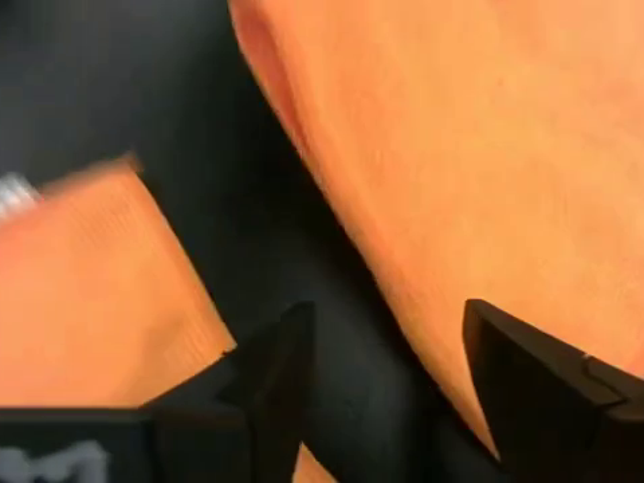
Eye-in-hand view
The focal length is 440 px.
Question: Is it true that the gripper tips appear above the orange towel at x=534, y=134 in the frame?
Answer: no

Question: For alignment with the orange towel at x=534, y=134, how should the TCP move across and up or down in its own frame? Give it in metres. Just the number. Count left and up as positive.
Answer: [-0.058, 0.037]

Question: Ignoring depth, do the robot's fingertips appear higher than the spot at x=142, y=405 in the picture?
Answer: yes

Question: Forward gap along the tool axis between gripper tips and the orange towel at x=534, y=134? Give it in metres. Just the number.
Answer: 0.068

